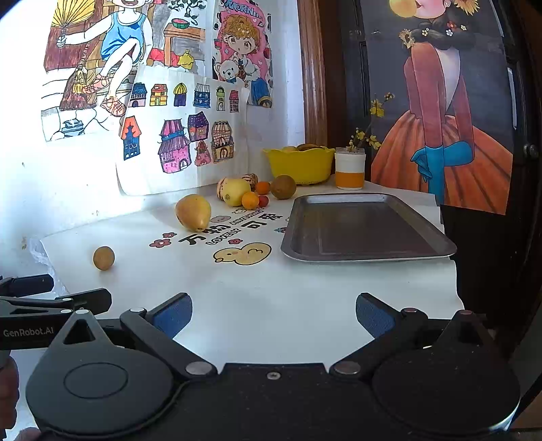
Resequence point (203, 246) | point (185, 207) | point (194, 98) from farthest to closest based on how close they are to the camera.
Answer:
point (194, 98) > point (185, 207) > point (203, 246)

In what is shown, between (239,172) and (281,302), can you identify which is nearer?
(281,302)

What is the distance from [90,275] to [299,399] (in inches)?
11.30

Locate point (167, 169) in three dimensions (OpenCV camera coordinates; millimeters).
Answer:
(-212, -129, 469)

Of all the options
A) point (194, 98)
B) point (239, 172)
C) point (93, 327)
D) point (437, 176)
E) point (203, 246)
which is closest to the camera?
point (93, 327)

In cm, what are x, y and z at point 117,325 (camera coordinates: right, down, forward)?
(-5.6, 3.2, 7.4)

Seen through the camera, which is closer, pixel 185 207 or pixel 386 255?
pixel 386 255

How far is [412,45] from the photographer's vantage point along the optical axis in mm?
644

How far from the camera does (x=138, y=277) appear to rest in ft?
0.790

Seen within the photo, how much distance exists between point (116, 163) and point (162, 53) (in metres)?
0.248

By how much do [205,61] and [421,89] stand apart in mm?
747

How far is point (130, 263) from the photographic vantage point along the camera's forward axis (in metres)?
0.269

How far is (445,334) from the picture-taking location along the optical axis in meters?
0.062

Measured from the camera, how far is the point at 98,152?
34.2 centimetres

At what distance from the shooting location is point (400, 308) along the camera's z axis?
0.598 ft

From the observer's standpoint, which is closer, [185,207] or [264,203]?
[185,207]

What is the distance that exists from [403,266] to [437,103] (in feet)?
2.686

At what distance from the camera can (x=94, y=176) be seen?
346mm

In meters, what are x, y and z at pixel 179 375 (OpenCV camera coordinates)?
(-0.023, 0.035, 0.052)

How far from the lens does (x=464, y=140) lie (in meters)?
0.683

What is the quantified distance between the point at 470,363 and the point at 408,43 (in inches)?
41.87

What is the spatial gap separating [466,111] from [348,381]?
1.020m

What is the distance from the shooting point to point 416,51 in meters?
0.648
